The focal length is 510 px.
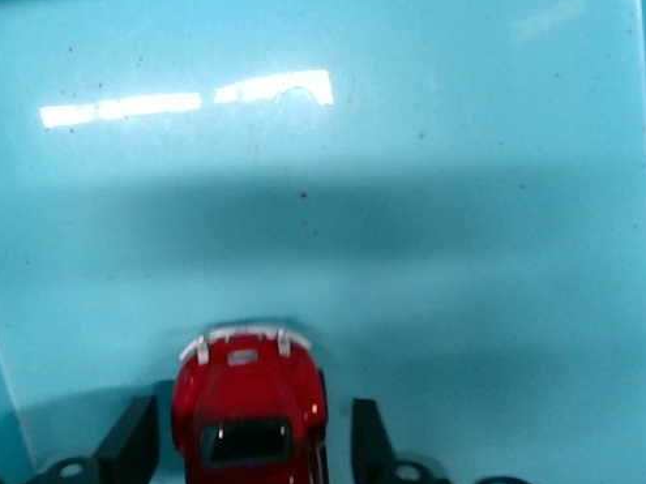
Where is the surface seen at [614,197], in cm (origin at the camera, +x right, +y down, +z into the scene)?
(9.4, -1.4, 16.8)

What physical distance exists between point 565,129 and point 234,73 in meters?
0.104

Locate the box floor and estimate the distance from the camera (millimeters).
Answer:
[300,161], 155 millimeters

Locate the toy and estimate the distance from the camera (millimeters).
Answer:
[252, 441], 126 millimeters

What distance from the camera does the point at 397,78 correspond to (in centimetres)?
15.4

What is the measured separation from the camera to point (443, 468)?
17.8 centimetres

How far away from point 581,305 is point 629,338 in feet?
0.071

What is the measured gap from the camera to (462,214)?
0.537ft

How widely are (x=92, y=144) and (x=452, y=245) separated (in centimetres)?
11.6

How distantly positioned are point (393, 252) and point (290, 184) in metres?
0.039

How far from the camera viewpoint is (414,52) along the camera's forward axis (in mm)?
153

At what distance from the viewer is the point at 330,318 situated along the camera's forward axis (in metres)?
0.165

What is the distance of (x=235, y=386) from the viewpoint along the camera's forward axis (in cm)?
13.4

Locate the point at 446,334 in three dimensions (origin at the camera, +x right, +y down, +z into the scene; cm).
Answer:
(4.1, 3.1, 17.0)

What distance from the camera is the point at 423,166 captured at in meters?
0.160

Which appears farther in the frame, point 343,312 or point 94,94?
point 343,312

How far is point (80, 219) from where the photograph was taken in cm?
15.1
